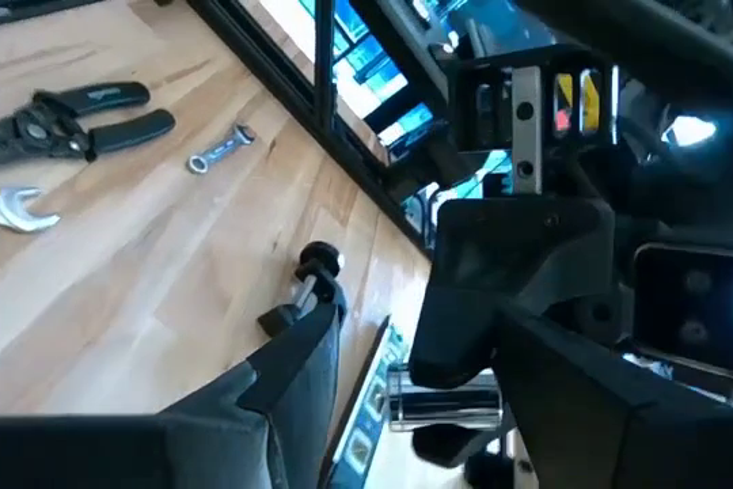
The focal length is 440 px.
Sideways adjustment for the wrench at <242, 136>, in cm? Something like 15.1 centimetres left.
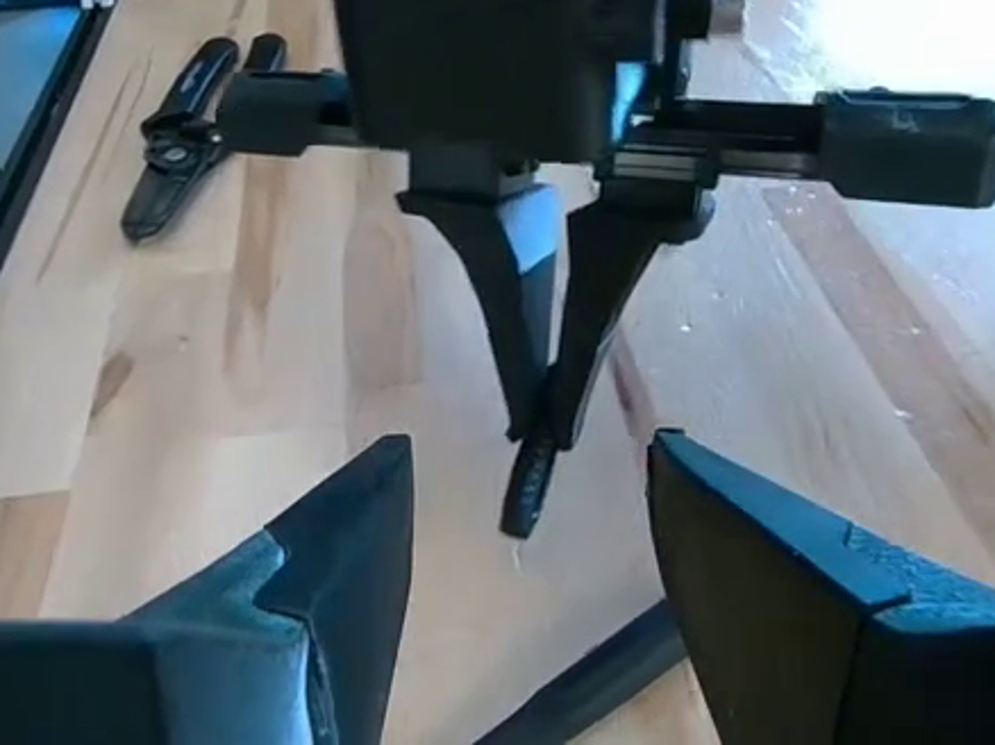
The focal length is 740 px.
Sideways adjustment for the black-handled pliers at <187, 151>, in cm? Something like 13.9 centimetres left.
